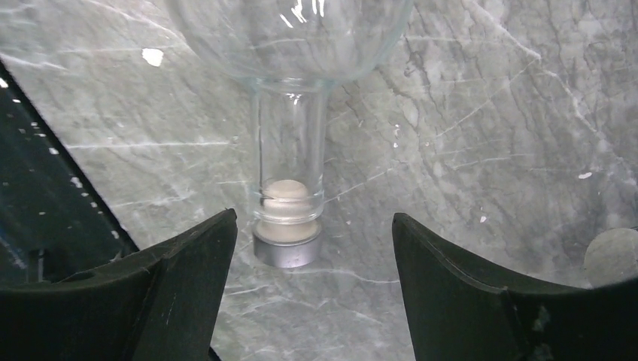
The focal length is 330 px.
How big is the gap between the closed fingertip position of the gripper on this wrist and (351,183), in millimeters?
57

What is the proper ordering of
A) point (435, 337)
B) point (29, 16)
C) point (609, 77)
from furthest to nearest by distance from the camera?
point (609, 77) → point (29, 16) → point (435, 337)

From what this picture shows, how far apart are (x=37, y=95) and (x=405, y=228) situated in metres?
0.203

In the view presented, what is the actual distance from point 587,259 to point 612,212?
0.085 metres

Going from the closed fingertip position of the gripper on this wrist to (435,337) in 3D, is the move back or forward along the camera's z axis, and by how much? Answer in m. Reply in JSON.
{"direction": "back", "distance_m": 0.059}

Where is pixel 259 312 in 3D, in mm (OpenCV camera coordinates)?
(-46, 94, 229)

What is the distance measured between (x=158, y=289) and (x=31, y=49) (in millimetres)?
169

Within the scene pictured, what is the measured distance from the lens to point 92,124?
0.181 meters

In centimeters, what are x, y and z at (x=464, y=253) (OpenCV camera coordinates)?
(4.0, 2.1, 9.4)

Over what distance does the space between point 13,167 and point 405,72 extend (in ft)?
0.753

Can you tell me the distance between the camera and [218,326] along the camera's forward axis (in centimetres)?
23.2

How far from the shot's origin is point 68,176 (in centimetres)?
19.0

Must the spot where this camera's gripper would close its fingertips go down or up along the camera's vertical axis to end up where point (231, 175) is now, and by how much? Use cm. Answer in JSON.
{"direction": "up", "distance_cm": 2.1}

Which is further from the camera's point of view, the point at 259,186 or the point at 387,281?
the point at 387,281

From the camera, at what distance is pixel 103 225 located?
0.201 metres

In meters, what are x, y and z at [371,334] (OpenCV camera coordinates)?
(0.034, 0.115, 0.240)

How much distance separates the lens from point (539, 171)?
0.202 metres

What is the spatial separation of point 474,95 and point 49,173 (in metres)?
0.250

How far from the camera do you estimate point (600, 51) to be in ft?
0.588

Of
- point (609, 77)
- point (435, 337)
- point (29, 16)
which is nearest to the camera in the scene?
point (435, 337)

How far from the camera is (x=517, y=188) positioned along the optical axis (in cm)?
20.5

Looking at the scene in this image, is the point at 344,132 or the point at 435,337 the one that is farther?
the point at 344,132

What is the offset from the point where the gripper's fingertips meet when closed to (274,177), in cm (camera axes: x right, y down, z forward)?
(-2.4, -1.9, 4.4)

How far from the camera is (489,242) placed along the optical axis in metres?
0.218

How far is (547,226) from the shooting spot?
0.215 m

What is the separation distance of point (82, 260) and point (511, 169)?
0.911ft
